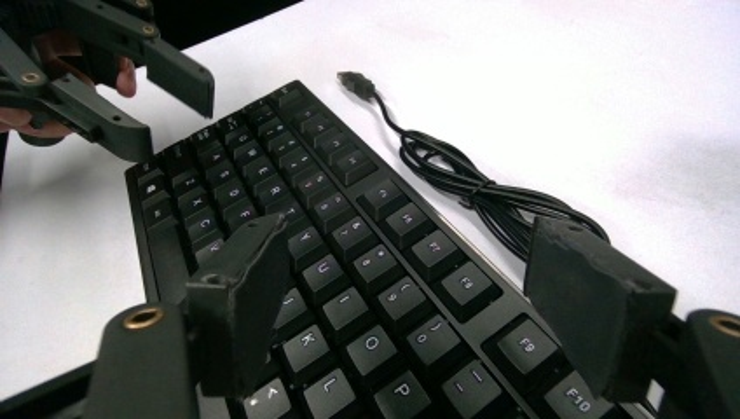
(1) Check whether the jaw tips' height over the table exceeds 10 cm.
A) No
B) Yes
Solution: A)
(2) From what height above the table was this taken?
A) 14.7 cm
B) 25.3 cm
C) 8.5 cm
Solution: A)
